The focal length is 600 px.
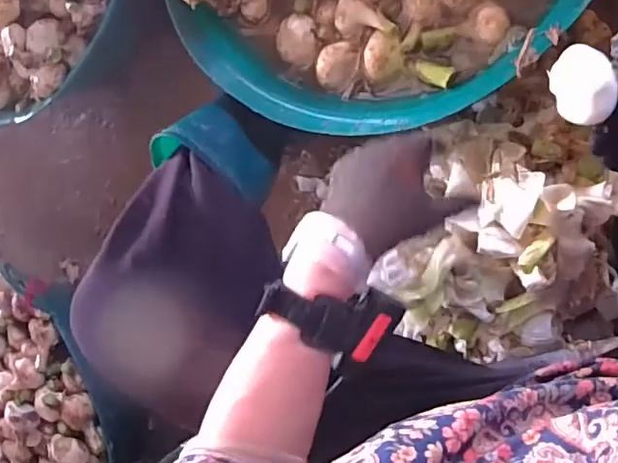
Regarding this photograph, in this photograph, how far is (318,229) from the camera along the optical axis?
399 millimetres

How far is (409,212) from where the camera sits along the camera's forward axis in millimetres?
417

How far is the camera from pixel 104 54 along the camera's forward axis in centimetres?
98.0

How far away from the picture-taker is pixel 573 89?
35.4cm

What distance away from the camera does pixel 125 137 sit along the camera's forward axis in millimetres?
1001

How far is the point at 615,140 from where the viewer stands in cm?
37.3

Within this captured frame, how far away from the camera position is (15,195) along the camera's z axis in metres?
1.206

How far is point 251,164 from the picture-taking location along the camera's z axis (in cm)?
64.9

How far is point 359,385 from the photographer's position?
1.773 feet
